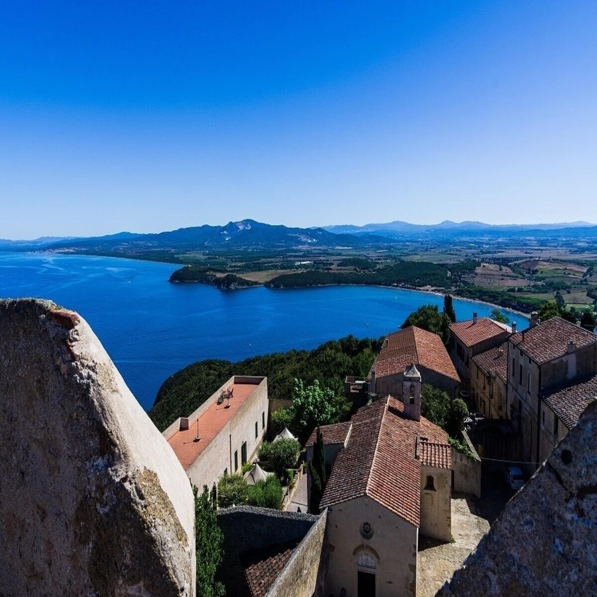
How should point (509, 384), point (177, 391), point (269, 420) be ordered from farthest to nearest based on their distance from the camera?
1. point (177, 391)
2. point (269, 420)
3. point (509, 384)

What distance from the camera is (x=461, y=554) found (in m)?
15.7

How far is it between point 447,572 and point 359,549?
348cm

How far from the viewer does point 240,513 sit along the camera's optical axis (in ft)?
46.5

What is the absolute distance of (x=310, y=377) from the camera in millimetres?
37562

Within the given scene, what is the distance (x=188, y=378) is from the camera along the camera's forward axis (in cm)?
5450

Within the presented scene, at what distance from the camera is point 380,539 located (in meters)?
13.6

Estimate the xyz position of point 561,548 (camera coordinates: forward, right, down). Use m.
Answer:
(3.24, 1.87, 1.78)

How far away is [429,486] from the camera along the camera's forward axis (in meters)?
16.7

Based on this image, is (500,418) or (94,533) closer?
(94,533)

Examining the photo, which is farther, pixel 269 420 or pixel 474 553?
pixel 269 420

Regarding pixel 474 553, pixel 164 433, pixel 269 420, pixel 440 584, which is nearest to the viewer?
pixel 474 553

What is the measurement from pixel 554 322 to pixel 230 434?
16849mm

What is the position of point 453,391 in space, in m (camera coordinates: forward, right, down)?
(25.95, 8.85, 5.29)

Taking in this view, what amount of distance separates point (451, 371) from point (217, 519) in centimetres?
1826

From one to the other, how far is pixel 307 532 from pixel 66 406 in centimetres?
1072

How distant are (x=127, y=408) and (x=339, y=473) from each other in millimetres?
12476

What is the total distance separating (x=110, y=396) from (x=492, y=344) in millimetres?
30468

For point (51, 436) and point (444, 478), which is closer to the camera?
point (51, 436)

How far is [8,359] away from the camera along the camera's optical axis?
16.3 feet

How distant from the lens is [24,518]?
5.08 meters

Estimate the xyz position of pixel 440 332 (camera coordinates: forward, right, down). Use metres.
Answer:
(40.34, 12.55, 2.99)

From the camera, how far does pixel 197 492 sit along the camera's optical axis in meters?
13.5
